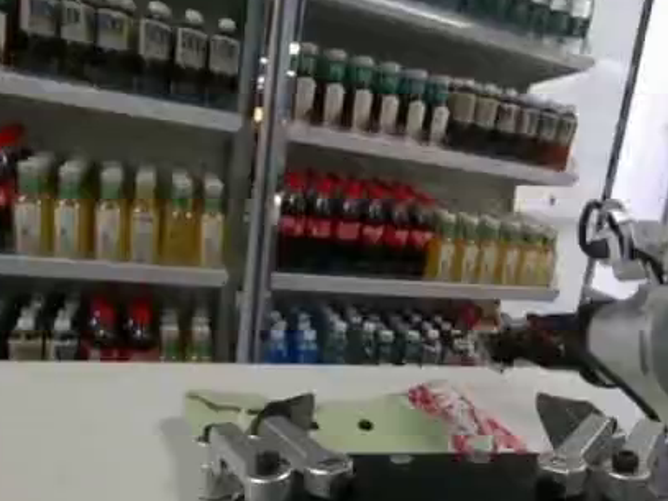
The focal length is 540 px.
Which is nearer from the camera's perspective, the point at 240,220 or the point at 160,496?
the point at 160,496

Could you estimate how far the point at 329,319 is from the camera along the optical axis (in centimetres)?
146.9

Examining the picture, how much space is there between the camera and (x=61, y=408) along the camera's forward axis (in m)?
0.493

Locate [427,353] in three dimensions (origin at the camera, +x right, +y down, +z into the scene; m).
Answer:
(0.264, 0.290, 1.492)

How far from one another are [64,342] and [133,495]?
95.7 cm

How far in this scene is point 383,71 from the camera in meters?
1.399

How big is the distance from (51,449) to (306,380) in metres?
0.257

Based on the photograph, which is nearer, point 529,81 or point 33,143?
point 33,143

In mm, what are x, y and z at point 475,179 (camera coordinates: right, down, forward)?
(483, -240, 1814)

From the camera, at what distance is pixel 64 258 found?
120.8cm

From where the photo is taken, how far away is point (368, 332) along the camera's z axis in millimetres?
1432

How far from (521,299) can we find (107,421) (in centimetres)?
130.9

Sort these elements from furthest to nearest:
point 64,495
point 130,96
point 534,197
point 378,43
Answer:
point 534,197, point 378,43, point 130,96, point 64,495

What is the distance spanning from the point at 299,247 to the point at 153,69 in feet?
1.679

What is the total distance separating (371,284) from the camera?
1409 mm

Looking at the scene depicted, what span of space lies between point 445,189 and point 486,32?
20.09 inches

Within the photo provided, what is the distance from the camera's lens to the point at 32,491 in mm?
380

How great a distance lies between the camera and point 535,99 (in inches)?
60.45

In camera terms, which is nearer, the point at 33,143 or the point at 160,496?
the point at 160,496

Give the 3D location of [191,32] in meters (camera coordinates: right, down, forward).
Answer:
(-0.309, -0.479, 1.251)

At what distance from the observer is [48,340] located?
4.054ft

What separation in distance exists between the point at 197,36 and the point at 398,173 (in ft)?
2.367

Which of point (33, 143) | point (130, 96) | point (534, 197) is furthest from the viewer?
point (534, 197)
